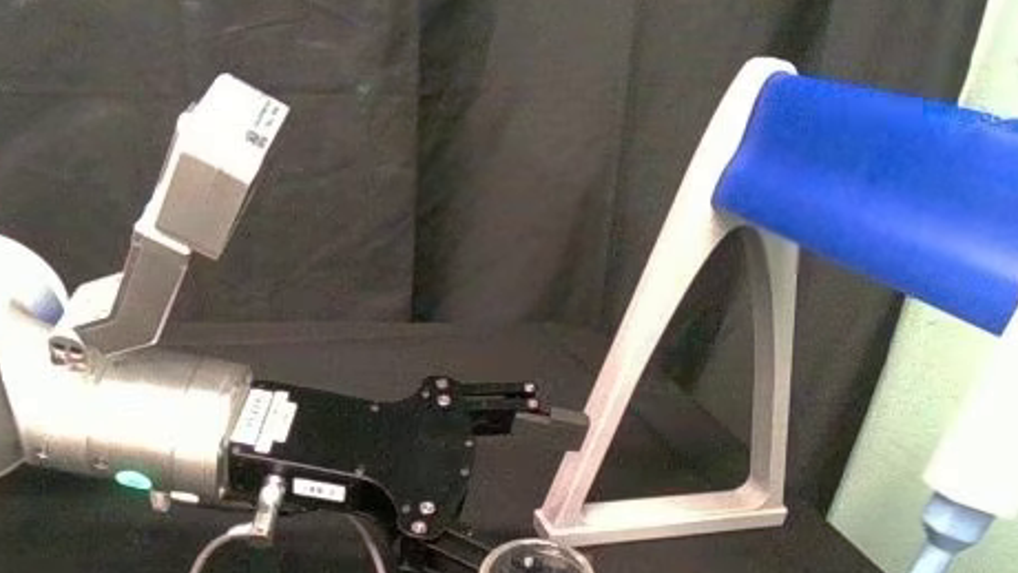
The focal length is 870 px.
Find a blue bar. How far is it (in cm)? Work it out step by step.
Position in the image: (932, 198)
Opposite edges: (868, 275), (944, 105)
Span in the image = √((944 − 868)² + (275 − 105)²) = 186 px
Physical span ≈ 7.0 cm
Depth = focal length × physical span / span in the image = 870 × 7.0 / 186 = 32.7 cm
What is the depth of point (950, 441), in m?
0.27
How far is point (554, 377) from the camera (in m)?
0.76
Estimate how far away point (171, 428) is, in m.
0.34
